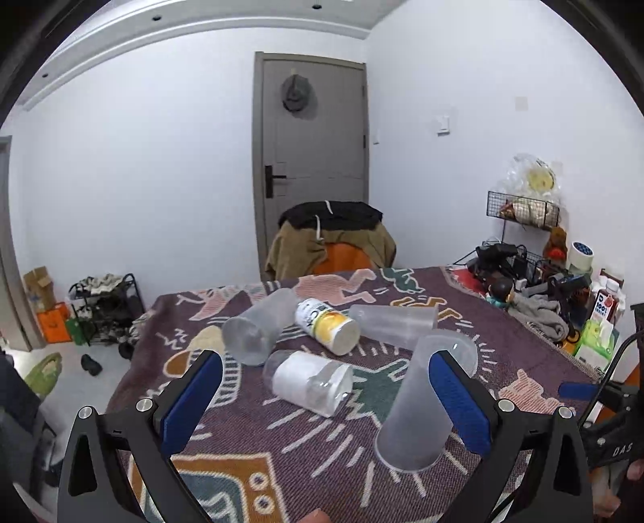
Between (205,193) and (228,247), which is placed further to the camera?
(228,247)

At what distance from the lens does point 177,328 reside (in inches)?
17.42

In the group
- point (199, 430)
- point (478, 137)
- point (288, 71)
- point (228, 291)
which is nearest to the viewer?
point (199, 430)

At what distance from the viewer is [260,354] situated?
356 mm

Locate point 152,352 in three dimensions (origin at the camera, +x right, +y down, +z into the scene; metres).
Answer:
(-0.294, 0.125, 0.337)

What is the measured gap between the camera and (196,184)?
1.46 metres

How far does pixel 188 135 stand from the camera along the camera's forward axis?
1304mm

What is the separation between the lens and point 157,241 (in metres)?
1.50

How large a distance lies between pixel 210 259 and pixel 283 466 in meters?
1.71

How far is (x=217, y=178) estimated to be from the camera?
149.6 centimetres

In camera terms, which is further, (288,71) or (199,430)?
(288,71)

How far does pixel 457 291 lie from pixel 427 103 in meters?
1.11

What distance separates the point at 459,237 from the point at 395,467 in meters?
1.12

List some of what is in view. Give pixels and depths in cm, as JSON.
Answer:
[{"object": "frosted plastic cup", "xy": [423, 406], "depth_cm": 17.0}, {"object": "white label", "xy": [310, 382], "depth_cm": 26.3}]

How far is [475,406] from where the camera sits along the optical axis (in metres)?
0.07

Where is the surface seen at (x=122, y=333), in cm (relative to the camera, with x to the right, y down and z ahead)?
(-150.6, 40.3, 136.1)

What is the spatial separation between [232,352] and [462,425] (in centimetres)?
36.2

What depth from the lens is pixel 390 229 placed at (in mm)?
1667
